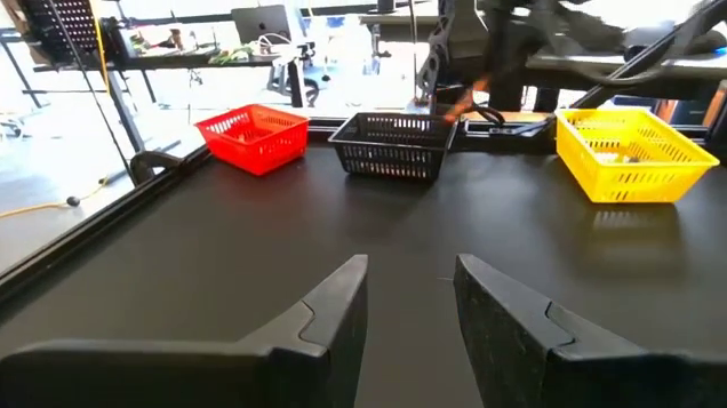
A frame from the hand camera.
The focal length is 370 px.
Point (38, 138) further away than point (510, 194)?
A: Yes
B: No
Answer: A
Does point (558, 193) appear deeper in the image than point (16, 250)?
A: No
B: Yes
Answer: A
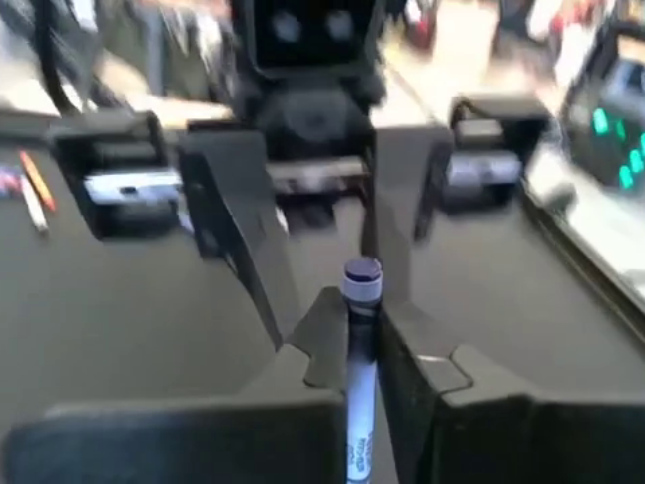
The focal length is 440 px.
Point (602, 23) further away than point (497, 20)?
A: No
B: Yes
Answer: A
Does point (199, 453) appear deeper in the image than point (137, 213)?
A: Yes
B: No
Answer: B
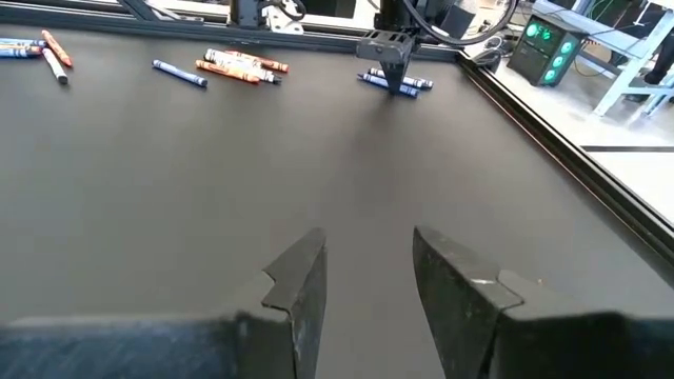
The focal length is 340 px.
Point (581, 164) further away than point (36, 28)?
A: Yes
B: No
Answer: B
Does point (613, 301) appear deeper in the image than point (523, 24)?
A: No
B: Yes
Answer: A
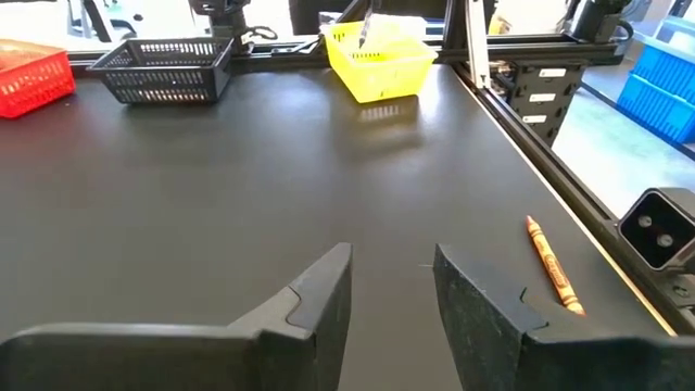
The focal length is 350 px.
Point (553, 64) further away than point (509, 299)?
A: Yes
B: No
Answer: A
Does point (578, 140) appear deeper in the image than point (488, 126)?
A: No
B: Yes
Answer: B
